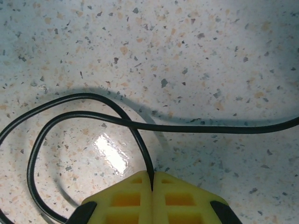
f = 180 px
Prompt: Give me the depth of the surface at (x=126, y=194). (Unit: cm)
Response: From the lens, the surface at (x=126, y=194) is about 7.1 centimetres away.

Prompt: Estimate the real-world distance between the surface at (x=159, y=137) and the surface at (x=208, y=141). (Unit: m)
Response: The surface at (x=159, y=137) and the surface at (x=208, y=141) are 0.026 metres apart.

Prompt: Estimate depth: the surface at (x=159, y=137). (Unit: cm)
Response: The surface at (x=159, y=137) has a depth from the camera of 9.7 centimetres.

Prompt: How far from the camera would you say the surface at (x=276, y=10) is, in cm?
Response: From the viewpoint of this photo, the surface at (x=276, y=10) is 8.3 centimetres away.

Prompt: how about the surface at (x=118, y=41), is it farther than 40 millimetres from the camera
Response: yes

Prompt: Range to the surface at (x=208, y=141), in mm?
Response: The camera is separated from the surface at (x=208, y=141) by 94 millimetres.

